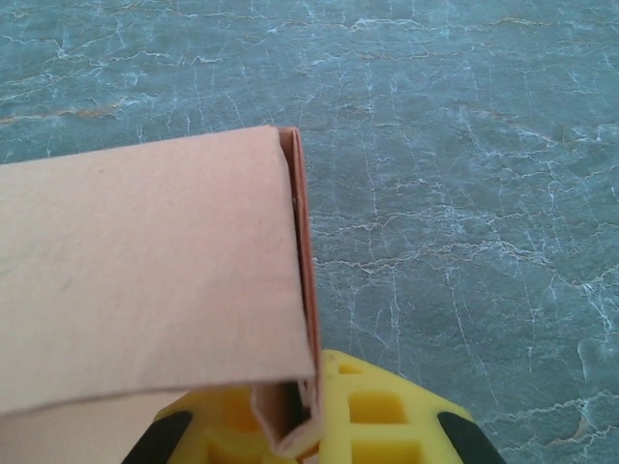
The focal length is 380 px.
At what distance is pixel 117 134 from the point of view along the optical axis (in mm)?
189

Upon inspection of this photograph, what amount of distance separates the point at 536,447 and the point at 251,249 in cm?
12.4

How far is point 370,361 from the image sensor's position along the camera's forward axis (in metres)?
0.137

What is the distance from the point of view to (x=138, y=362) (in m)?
0.053

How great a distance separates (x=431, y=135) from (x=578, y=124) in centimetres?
7.3

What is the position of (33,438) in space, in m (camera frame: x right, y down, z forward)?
(-0.096, 0.072, 0.128)

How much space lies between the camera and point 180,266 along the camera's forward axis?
6.1 centimetres

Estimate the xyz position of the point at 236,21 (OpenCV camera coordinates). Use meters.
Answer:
(-0.047, -0.125, 0.227)

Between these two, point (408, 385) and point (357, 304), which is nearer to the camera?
point (408, 385)

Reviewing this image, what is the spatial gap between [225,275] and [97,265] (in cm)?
2.2

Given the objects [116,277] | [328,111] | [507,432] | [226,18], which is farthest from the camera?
[226,18]

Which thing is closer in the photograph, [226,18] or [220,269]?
[220,269]

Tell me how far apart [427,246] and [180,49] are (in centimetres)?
17.7

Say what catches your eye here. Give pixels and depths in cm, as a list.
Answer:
- paper box (145, 261): 6.2 cm

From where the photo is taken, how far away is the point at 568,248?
0.155 metres

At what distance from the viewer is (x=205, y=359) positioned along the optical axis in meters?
0.053

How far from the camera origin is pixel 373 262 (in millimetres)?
154

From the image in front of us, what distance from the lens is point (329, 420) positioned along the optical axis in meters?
0.061
